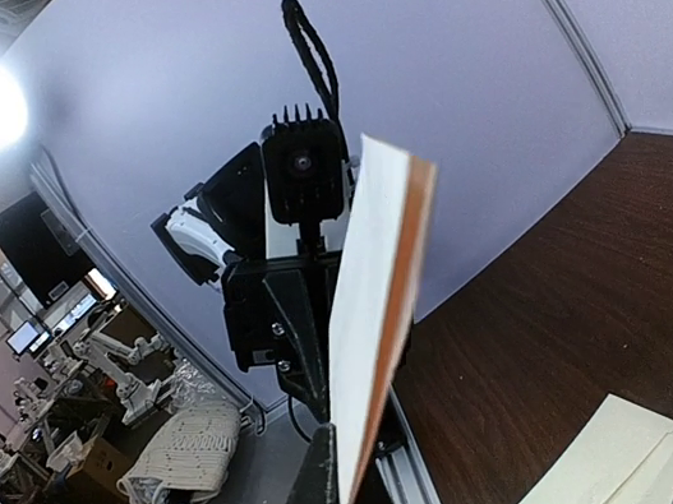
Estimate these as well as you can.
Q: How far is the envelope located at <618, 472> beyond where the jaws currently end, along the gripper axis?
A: 0.117 m.
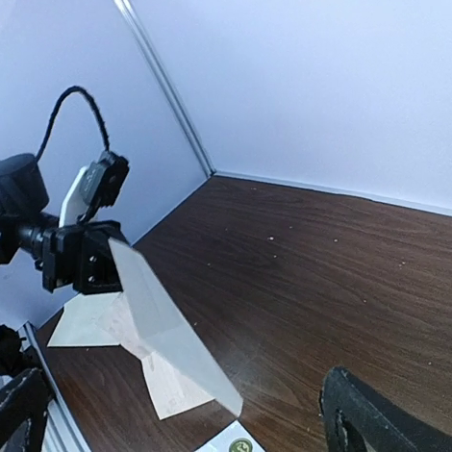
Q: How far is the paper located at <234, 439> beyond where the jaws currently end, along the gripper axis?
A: 0.154 m.
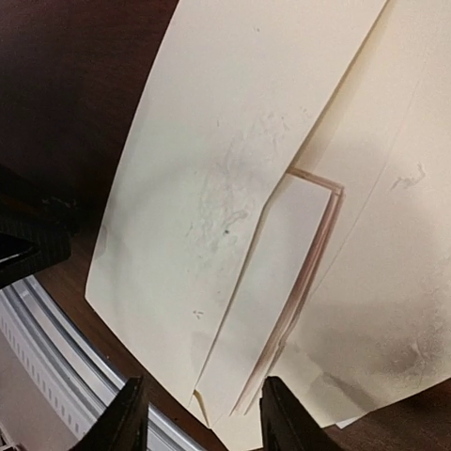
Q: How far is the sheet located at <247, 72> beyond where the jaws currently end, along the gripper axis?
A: 0.062 m.
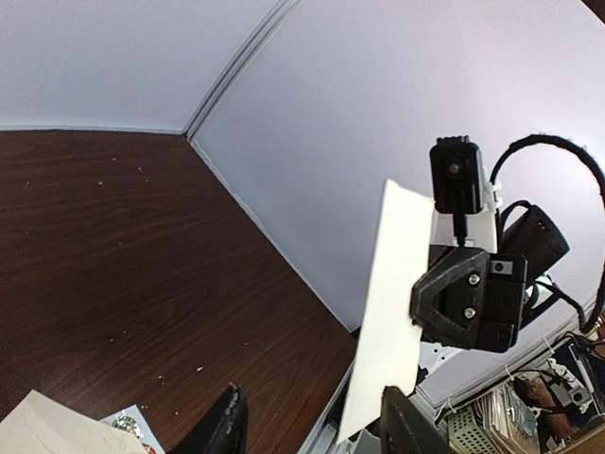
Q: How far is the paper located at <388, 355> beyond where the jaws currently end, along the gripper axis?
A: 0.033 m.
